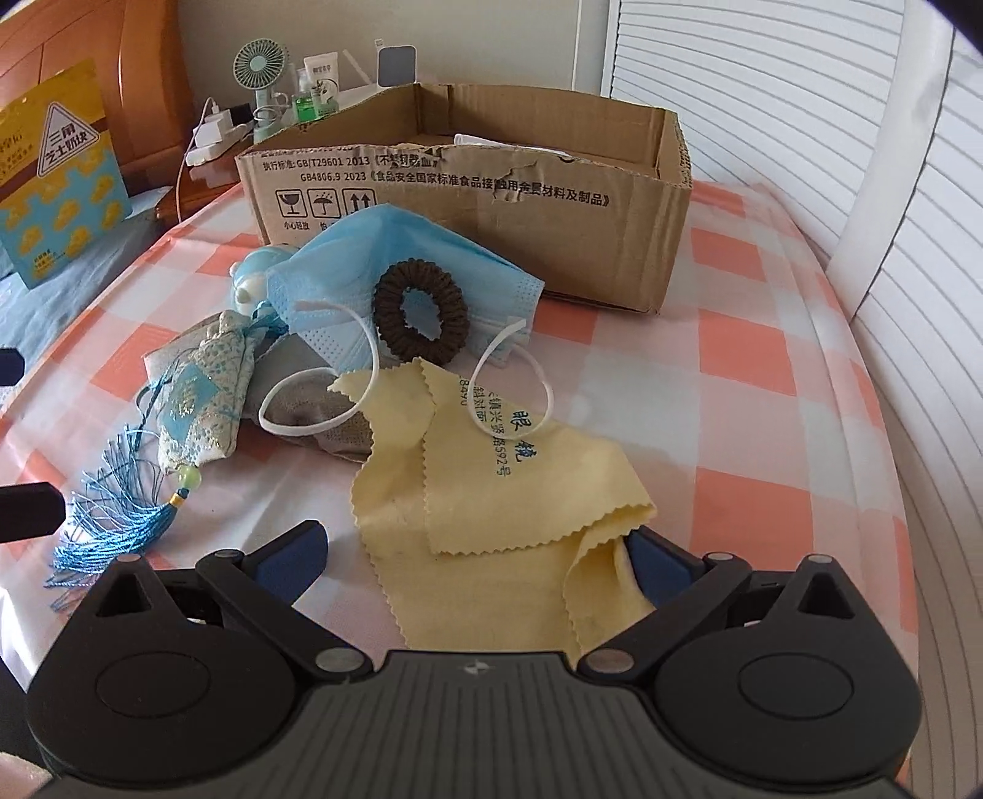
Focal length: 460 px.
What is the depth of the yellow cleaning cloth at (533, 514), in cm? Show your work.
True size ≈ 10.0 cm
Edges: (350, 499), (642, 524)
Apparent size = √((642 − 350)² + (524 − 499)²) = 293 px
Distance from the camera = focal length × true size / apparent size = 460 × 10.0 / 293 = 15.7 cm
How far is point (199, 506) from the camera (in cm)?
15.9
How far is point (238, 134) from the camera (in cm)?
66.7
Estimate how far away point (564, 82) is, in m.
0.783
